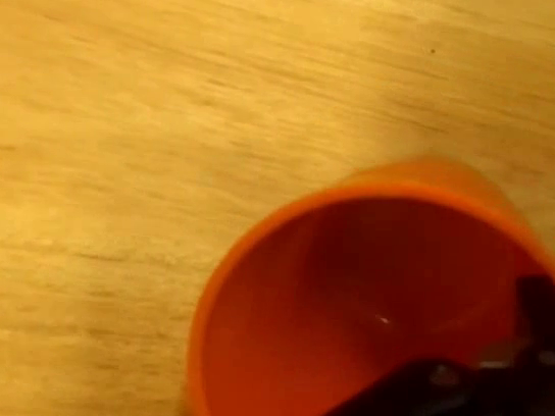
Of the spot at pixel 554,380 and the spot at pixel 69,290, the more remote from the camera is the spot at pixel 69,290.
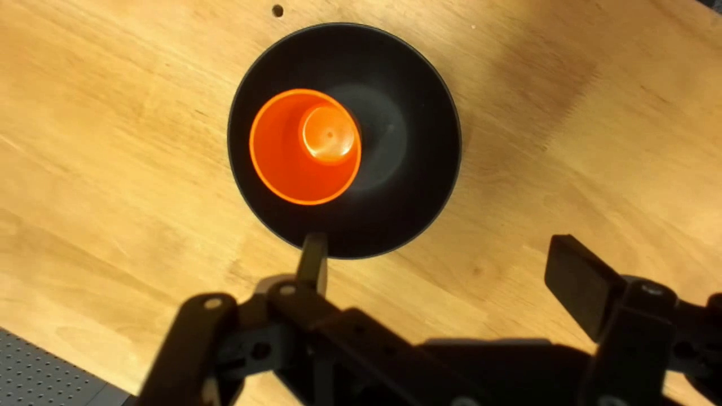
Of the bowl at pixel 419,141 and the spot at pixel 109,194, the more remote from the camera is the spot at pixel 109,194.
